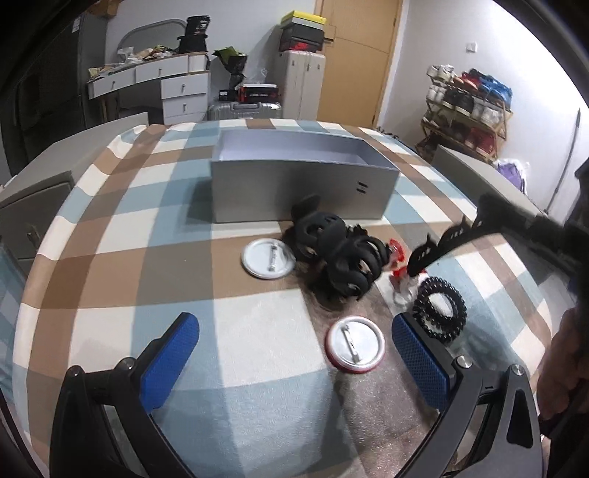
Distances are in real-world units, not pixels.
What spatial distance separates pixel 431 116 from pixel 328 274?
1814mm

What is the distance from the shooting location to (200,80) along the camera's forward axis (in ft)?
3.704

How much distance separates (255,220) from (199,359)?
137mm

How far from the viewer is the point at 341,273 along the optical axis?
5.63 inches

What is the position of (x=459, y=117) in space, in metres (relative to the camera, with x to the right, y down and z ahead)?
(1.166, -0.948, 1.076)

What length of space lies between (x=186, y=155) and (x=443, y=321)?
0.408 m

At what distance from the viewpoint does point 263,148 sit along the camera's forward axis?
0.834 feet

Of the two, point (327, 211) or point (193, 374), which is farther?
point (327, 211)

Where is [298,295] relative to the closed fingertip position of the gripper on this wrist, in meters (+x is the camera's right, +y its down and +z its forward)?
(0.003, -0.002, 0.033)

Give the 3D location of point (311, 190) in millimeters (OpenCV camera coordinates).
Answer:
(15, -56, 202)

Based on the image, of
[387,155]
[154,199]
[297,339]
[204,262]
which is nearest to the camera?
[297,339]

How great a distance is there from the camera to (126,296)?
5.43 inches

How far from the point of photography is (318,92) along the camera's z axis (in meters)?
1.387

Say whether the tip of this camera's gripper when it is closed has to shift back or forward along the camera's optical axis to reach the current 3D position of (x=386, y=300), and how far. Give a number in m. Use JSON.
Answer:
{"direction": "forward", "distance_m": 0.038}

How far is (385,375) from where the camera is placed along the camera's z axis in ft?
0.409

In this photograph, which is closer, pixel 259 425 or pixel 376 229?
pixel 259 425

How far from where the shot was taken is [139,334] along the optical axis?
0.121 metres

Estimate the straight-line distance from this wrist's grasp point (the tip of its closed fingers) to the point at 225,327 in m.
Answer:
0.049

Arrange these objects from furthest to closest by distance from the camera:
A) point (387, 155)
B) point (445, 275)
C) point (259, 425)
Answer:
1. point (387, 155)
2. point (445, 275)
3. point (259, 425)

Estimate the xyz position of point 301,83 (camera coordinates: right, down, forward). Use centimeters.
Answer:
(4.6, -120.7, 130.1)

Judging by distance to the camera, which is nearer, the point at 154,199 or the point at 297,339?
the point at 297,339

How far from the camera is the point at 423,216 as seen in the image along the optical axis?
270 millimetres

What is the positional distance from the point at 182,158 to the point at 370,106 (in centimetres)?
245.1

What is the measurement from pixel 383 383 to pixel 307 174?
0.568 ft

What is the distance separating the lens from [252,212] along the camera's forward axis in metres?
0.208

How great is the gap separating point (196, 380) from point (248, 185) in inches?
6.10

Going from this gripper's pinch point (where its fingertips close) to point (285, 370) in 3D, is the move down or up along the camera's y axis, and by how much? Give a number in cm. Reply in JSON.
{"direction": "down", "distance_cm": 3.7}
